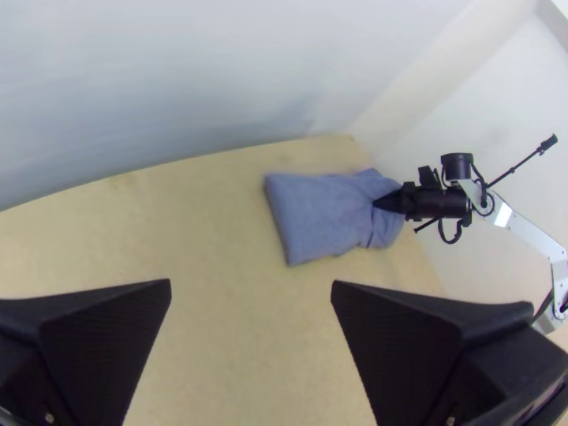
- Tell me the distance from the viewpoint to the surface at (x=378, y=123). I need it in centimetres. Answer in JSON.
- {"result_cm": 121.7}
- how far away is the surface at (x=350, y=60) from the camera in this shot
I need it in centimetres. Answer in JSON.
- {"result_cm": 61.8}
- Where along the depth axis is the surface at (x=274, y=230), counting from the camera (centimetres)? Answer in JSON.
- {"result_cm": 43.9}
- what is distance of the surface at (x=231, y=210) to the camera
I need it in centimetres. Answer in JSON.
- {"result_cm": 41.3}
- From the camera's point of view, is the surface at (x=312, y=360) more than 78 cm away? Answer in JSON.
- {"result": false}
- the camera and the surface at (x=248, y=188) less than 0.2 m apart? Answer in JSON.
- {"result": false}
